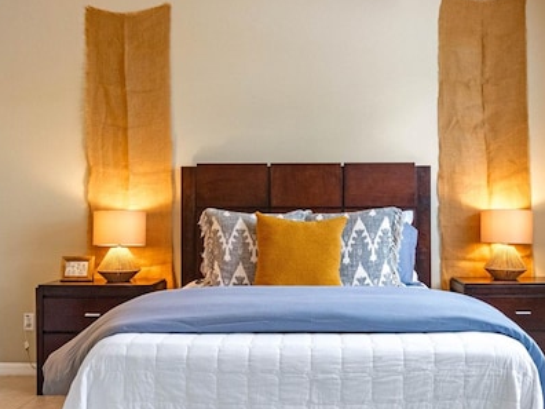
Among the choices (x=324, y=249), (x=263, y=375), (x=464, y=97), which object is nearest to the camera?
(x=263, y=375)

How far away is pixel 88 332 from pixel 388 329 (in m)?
1.09

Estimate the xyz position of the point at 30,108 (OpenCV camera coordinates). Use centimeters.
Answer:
(-161, -64, 371)

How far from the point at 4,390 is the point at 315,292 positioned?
229 centimetres

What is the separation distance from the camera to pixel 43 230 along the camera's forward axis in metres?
3.66

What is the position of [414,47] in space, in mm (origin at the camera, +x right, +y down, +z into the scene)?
(963, -1056, 3504)

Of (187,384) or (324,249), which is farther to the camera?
(324,249)

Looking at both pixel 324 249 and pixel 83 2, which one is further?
pixel 83 2

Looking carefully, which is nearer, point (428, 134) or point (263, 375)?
point (263, 375)

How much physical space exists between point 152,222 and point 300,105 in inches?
50.0

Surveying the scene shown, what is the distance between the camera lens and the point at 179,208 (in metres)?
3.60

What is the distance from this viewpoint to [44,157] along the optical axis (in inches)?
145

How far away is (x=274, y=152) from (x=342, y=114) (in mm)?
518

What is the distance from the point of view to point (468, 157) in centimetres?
345

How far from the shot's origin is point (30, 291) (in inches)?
144

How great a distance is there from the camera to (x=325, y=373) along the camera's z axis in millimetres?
1587

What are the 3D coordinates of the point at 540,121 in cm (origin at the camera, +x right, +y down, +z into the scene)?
(181, -56, 343)

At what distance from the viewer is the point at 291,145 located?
354 centimetres

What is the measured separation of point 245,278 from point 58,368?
109 centimetres

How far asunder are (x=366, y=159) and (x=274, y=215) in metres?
0.81

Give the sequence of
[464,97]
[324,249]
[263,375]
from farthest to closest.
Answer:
[464,97]
[324,249]
[263,375]

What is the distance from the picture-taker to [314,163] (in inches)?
137

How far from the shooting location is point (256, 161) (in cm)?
356
